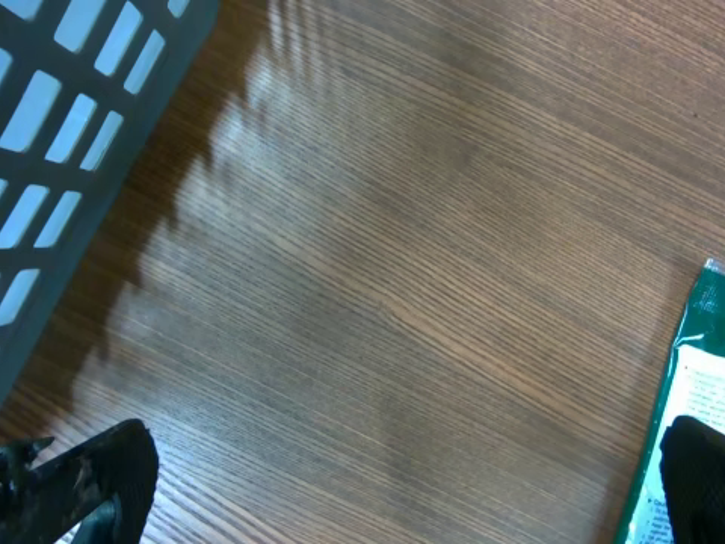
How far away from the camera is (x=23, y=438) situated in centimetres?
26.9

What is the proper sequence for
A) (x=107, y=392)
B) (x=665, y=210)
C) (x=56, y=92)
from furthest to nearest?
(x=107, y=392)
(x=665, y=210)
(x=56, y=92)

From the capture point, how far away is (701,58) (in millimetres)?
238

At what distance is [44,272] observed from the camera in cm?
23.1

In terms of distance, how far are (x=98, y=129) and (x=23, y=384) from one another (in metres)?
0.148

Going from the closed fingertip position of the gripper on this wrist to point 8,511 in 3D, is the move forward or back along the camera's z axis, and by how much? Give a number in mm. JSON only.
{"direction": "back", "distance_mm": 27}

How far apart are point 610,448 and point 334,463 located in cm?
14.4

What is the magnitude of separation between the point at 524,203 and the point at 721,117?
11.4 cm

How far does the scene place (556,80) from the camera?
9.65 inches

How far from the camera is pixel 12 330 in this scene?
229 millimetres

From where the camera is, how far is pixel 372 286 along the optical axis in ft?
0.831

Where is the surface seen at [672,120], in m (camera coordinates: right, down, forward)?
(0.162, -0.079, 0.239)

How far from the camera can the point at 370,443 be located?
253mm

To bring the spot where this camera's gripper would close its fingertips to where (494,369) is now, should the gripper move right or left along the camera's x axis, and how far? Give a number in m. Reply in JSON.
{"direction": "right", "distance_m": 0.060}

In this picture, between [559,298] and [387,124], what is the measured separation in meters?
0.126

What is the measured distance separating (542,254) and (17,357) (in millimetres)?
266

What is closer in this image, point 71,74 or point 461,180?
point 71,74

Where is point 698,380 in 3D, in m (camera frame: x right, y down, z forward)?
(0.173, 0.056, 0.235)

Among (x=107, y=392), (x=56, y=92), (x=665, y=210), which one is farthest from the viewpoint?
(x=107, y=392)

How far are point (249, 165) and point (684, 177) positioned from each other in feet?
0.742

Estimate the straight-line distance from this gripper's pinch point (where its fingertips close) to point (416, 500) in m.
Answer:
0.179

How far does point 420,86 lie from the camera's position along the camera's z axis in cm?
25.1

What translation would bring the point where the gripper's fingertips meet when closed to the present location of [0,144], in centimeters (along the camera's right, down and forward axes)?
(-11.9, -7.3, 6.6)

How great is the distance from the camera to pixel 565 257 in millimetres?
244

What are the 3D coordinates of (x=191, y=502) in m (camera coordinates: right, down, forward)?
(-0.088, 0.119, 0.262)

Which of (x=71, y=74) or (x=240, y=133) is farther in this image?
(x=240, y=133)

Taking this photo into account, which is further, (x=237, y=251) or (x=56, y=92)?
(x=237, y=251)
